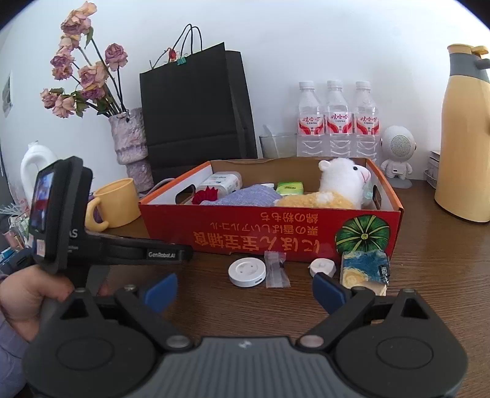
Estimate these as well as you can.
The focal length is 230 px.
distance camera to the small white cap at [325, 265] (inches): 9
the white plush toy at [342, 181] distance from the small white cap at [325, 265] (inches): 4
